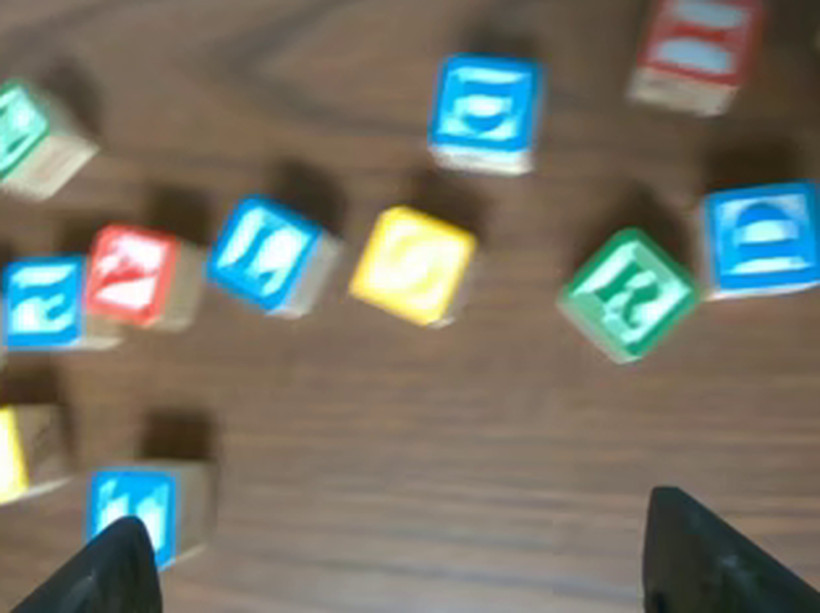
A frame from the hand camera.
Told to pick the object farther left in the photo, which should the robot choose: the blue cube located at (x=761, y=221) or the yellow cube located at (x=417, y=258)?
The yellow cube.
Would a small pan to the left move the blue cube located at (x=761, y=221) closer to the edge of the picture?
Yes.
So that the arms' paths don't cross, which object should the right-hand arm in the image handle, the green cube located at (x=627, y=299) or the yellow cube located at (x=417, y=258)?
The green cube.
